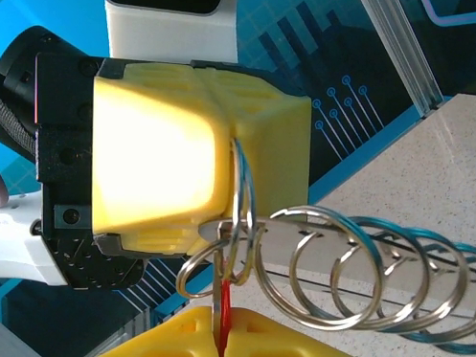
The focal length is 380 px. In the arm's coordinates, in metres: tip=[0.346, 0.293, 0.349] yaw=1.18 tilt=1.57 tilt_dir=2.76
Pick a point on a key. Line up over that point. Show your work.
Key: pixel (224, 306)
Going straight down, the gripper lands at: (223, 329)
Gap right in the image ≈ 0.006 m
Gap up in the image ≈ -0.005 m, after correcting for the viewing angle (in raw pixels, the point is above the landing spot)
Image right, in the arm's axes = (cos(yaw), sin(yaw)) = (cos(1.18), sin(1.18)) = (0.381, 0.925)
Image up, in the arm's axes = (-sin(yaw), cos(yaw)) = (-0.925, 0.381)
Move = gap right × image right + gap up × image up = 0.006 × (0.381, 0.925) + (-0.005) × (-0.925, 0.381) = (0.007, 0.004) m
Goal = tip + move = (0.346, 0.293) + (0.007, 0.004) = (0.353, 0.297) m
Length of the move = √(0.007² + 0.004²) = 0.008 m
Lined up before the move (within 0.02 m)? 0.008 < 0.02, so yes
